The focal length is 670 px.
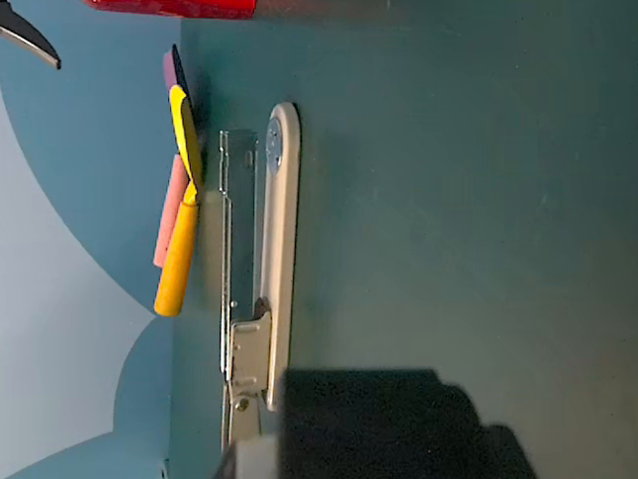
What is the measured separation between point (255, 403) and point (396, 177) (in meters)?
0.187

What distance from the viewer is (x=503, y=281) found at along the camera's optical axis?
18.1cm

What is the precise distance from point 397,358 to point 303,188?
11.9cm

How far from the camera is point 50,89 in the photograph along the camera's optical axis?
0.755m

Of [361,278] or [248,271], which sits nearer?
[361,278]

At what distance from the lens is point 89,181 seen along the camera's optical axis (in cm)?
78.7

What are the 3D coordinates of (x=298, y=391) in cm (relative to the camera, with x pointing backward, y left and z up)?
(-9.0, 0.2, -1.7)

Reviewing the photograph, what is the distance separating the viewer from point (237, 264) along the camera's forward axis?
1.572ft

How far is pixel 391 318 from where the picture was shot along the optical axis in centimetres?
25.0

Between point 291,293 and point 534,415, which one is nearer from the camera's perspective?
point 534,415

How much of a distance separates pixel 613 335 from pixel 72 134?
0.726m

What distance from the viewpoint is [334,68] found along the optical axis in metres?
0.292

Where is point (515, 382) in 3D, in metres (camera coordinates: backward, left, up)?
(-0.180, -0.051, -0.033)

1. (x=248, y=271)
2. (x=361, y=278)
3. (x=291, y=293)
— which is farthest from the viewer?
(x=248, y=271)

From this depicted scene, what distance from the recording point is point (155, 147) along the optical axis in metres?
0.796

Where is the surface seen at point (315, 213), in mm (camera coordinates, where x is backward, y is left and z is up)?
(-326, 1, 14)

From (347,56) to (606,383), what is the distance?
0.169m

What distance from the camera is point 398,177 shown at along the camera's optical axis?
238 millimetres

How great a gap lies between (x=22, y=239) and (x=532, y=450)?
72.0 cm

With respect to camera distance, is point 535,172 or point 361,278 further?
point 361,278

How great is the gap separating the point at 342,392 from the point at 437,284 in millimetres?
131

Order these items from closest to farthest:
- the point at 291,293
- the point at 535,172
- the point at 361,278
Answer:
the point at 535,172
the point at 361,278
the point at 291,293

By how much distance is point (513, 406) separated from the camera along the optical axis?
0.599 ft
